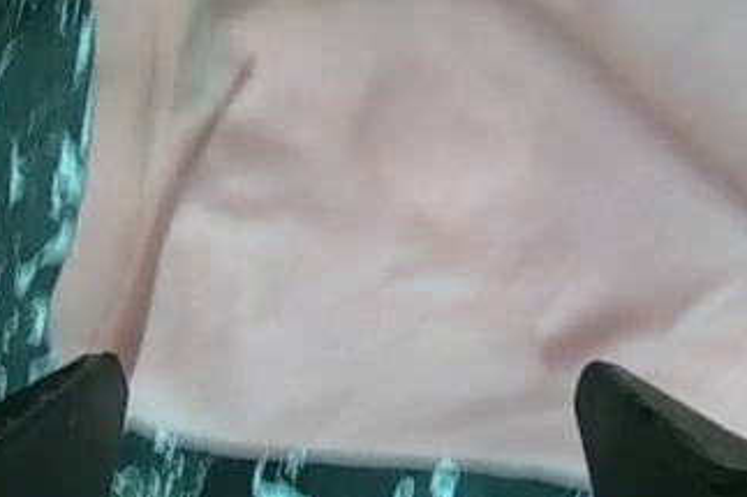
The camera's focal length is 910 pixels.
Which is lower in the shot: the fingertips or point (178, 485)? Point (178, 485).
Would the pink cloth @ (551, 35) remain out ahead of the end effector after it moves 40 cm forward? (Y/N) N.
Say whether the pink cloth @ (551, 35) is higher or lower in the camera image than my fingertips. Higher.
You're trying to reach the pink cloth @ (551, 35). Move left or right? right
